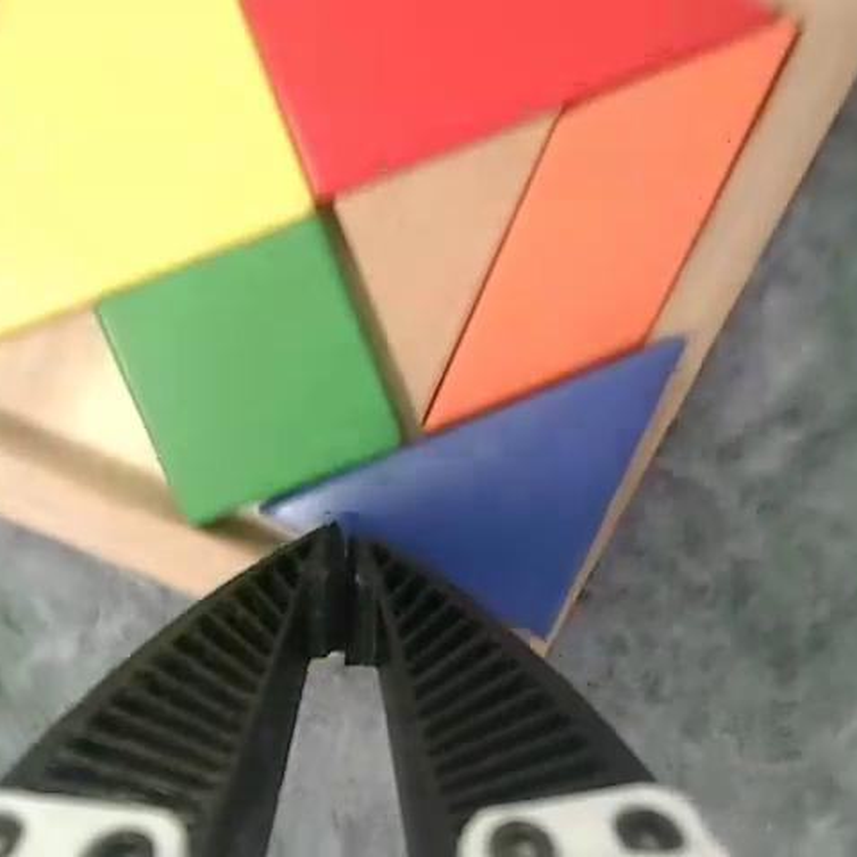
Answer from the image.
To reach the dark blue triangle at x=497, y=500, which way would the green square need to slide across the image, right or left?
Right.
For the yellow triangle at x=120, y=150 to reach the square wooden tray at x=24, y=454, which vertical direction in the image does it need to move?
Down.
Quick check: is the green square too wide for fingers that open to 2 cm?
Yep.
